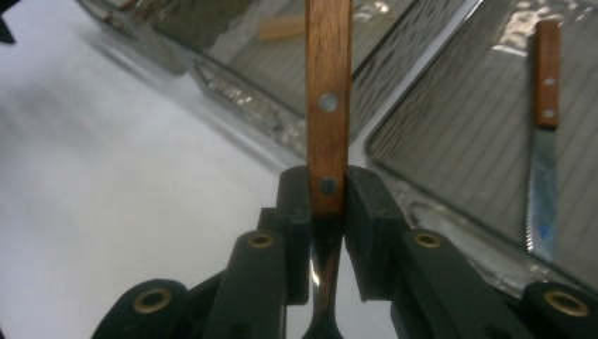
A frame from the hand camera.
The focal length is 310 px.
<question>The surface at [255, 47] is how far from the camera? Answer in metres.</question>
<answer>0.297 m</answer>
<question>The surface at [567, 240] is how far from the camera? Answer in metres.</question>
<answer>0.188 m</answer>
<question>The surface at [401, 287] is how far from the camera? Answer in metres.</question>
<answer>0.069 m</answer>
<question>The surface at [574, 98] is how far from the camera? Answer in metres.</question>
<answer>0.225 m</answer>
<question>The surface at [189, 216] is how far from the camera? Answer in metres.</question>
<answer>0.239 m</answer>
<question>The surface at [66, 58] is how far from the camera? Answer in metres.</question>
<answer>0.342 m</answer>
